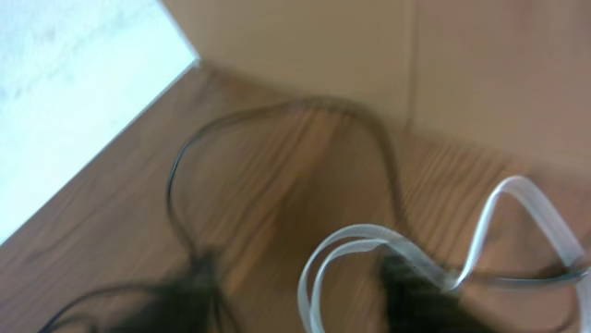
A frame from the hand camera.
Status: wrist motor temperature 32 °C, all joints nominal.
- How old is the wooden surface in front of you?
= I can't tell from the photo.
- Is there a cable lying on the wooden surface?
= Yes, there is.
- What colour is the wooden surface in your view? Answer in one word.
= Brown
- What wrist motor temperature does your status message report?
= The wrist motor temperature is reported as 32 °C.
- How far above or below the gripper's pointing line is the spot at (370, 46) in the wrist camera image? Use cm. Leave out the unit. Count up as positive.
= +6
